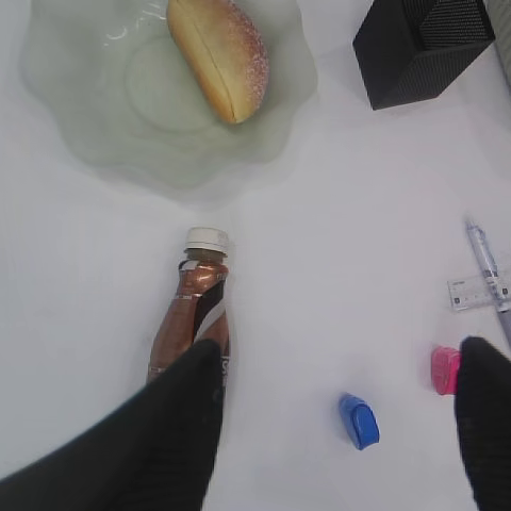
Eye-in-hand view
[request] Imagine someone sliding the blue sharpener seen at (359,421) over to the bottle seen at (196,314). Right or left, in the image?
[reply] Left.
[request] Which way in the image, up or down, should the robot move the blue sharpener seen at (359,421) to put it at the bottle seen at (196,314)?
[reply] Up.
